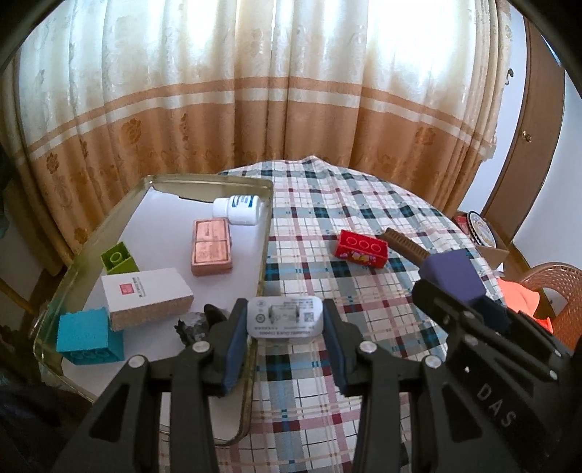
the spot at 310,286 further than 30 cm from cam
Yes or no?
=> no
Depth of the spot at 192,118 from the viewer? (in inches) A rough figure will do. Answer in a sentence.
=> Seen from the camera, the spot at 192,118 lies at a depth of 19 in.
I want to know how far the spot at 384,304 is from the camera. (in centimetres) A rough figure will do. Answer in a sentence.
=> Relative to the camera, the spot at 384,304 sits at a depth of 22 cm.
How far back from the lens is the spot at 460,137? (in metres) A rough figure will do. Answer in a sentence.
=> Seen from the camera, the spot at 460,137 lies at a depth of 0.51 m.
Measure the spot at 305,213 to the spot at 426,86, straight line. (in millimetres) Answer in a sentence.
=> The segment joining the spot at 305,213 and the spot at 426,86 has a length of 641 mm.
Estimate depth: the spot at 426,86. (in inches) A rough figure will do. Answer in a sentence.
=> From the lens, the spot at 426,86 is about 18 in away.
